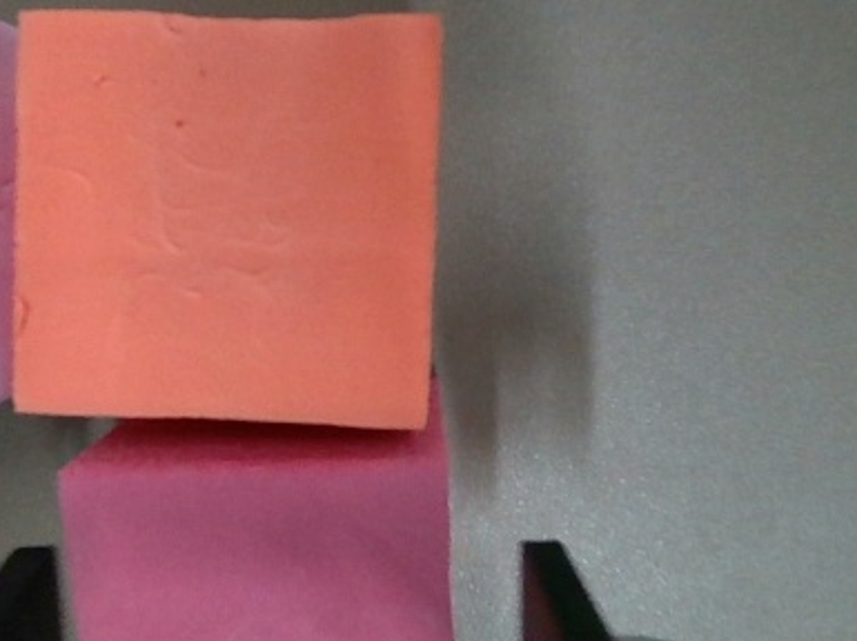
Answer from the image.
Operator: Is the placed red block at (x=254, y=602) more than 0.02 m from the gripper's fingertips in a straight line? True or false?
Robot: True.
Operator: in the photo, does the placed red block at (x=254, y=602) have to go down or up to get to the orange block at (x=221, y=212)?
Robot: Up.
